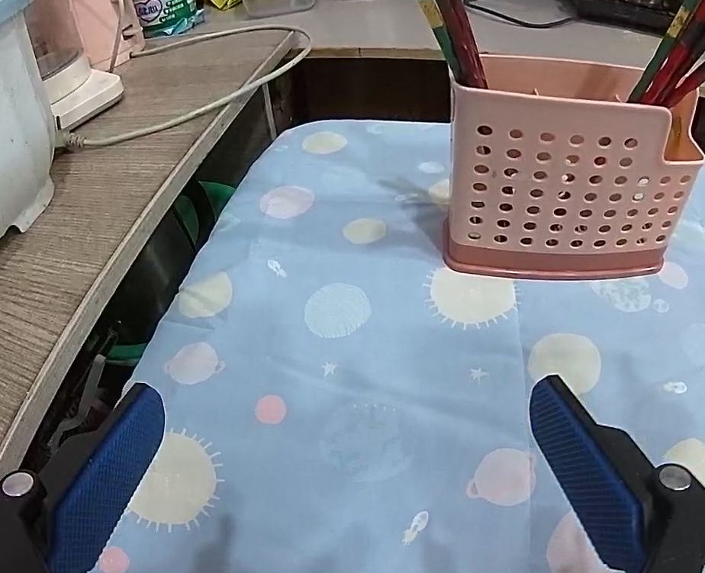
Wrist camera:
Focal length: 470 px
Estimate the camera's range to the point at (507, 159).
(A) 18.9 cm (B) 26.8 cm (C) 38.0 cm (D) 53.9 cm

B

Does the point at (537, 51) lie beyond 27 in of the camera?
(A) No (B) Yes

A

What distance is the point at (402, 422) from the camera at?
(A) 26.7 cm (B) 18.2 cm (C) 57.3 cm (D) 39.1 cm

A

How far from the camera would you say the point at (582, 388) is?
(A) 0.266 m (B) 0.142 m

A

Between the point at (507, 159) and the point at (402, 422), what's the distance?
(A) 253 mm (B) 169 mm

B

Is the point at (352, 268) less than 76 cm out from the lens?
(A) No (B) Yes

B

